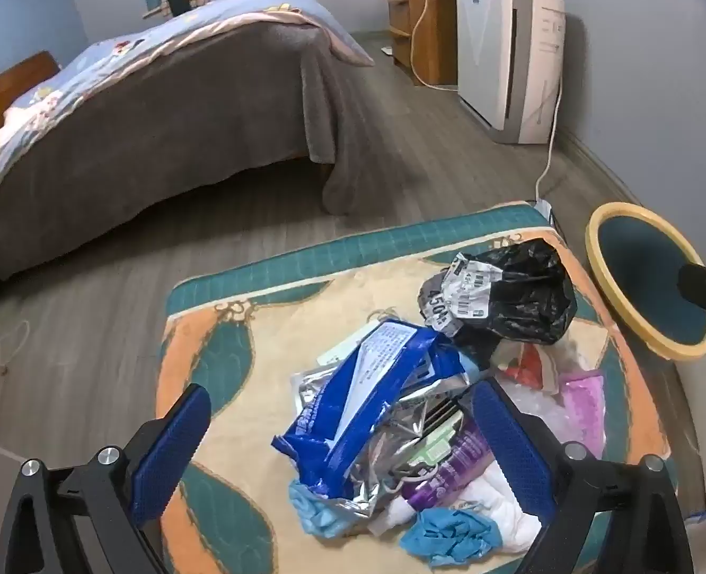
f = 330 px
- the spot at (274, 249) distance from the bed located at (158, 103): 458 mm
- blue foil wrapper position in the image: (370, 384)
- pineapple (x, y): not in frame
